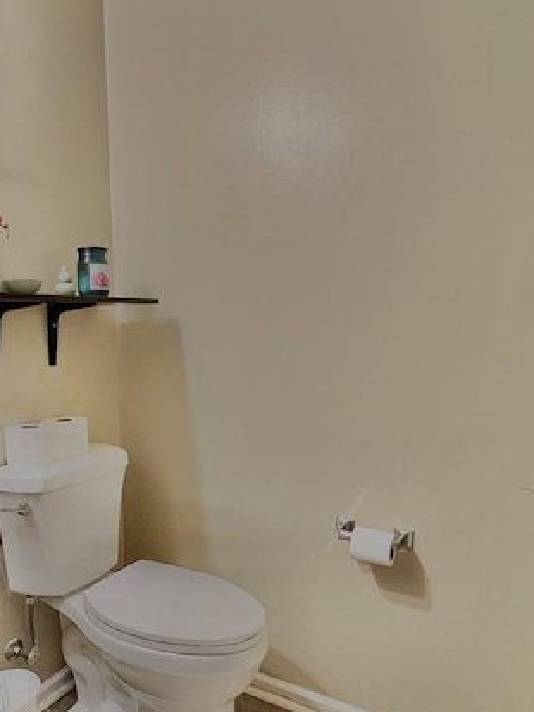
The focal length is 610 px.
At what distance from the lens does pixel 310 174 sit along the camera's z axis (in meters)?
1.70

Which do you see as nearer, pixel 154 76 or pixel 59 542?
pixel 59 542

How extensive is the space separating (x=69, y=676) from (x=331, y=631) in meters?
0.83

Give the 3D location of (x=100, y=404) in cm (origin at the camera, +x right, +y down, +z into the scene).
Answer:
(-56, 17, 194)

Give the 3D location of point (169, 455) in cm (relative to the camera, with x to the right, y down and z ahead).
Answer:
(-32, 33, 192)

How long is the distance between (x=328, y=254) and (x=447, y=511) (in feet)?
2.37

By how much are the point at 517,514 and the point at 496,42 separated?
1.06 metres

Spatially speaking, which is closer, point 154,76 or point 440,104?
point 440,104

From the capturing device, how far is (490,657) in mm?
1545

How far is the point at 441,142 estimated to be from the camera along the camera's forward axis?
5.15 ft

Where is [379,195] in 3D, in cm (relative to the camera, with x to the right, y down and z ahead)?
(26, -38, 163)

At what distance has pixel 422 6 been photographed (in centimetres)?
158

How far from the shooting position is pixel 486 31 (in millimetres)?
1529

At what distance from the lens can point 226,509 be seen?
6.03ft

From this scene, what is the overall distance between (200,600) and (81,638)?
0.42 metres

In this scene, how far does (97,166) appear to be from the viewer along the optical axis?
1.93m

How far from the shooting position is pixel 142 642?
133 cm

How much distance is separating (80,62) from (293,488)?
143cm

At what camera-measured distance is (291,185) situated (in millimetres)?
1717

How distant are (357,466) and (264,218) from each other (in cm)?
72
